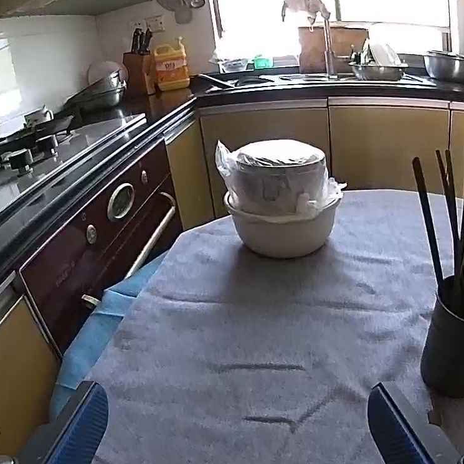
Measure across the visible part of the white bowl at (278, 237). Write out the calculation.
Real size ≈ 14.9 cm
Edges: (234, 225), (333, 225)
Size in pixels = 333 − 234 = 99 px
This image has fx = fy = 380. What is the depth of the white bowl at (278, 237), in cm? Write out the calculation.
Distance from the camera = focal length × real size / size in pixels = 380 × 14.9 / 99 = 57.2 cm
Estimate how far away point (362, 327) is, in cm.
43.7
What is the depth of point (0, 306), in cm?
37.9
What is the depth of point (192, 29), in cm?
146.1
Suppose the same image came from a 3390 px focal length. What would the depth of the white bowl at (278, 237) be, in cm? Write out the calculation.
Distance from the camera = focal length × real size / size in pixels = 3390 × 14.9 / 99 = 510.2 cm
